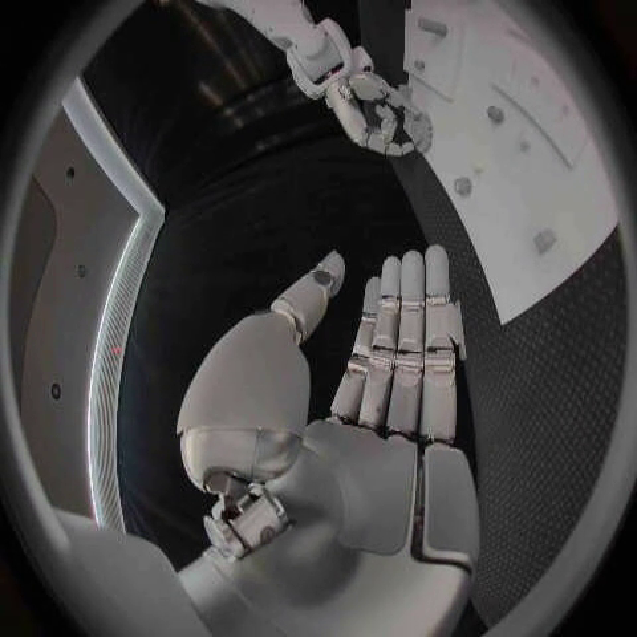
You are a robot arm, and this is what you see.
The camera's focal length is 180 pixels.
Question: Point <224, 198> — depth (cm)? Round it. Tell me briefly.
Answer: 106cm from the camera.

Question: Which is nearer to the camera, would you say: point <442, 190> or point <252, 159>? Tell me briefly.
Answer: Point <442, 190>, by the look of it.

Question: Distance between point <207, 255> and point <414, 197> please
Answer in cm. Round it. Tell me briefly.
Answer: Around 102cm.

Question: Is point <414, 197> in front of point <214, 185>, as seen from the camera?
Answer: yes

Question: If you measured from the camera, would point <159, 358> or point <207, 255> be closer? Answer in a sentence.
Answer: Point <159, 358> is nearer the lens.

